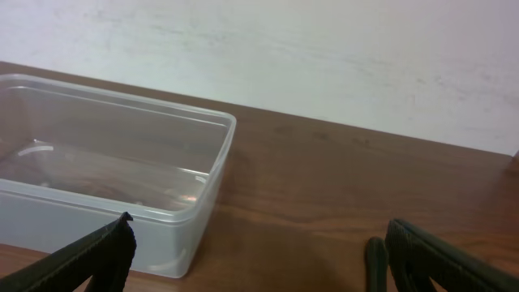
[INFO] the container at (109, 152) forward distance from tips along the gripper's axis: 27.3 cm
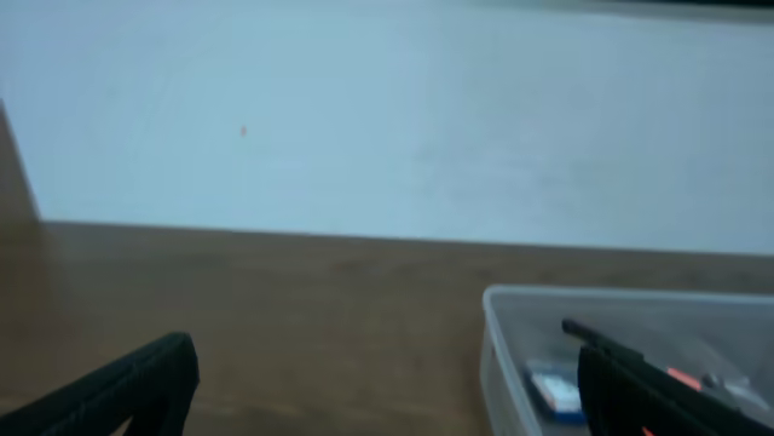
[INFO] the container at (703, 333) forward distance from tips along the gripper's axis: 23.1 cm
